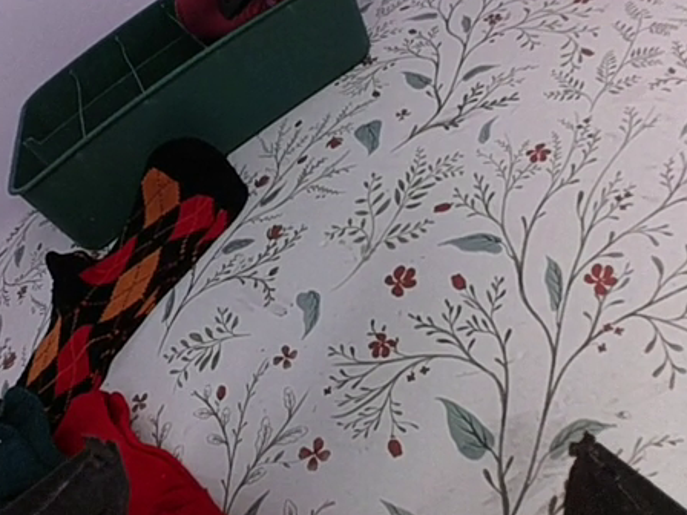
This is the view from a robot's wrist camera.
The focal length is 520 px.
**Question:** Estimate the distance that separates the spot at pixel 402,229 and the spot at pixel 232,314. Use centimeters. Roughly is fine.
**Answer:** 10 centimeters

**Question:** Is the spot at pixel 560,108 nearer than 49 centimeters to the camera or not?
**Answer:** Yes.

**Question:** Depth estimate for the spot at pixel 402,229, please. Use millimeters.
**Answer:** Roughly 274 millimeters.

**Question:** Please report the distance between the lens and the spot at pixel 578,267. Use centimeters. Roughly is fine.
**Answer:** Looks like 22 centimeters.

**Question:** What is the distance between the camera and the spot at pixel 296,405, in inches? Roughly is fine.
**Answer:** The spot at pixel 296,405 sits about 9 inches away.

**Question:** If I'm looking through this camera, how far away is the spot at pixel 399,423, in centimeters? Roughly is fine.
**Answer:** 21 centimeters or so.

